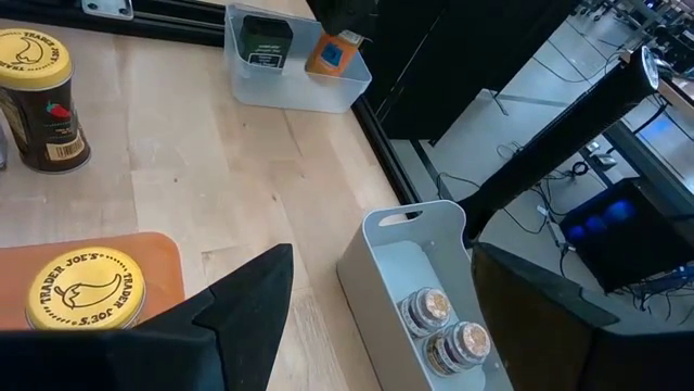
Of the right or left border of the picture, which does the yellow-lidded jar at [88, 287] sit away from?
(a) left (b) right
(b)
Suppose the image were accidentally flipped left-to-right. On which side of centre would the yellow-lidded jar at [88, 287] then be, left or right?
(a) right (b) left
(a)
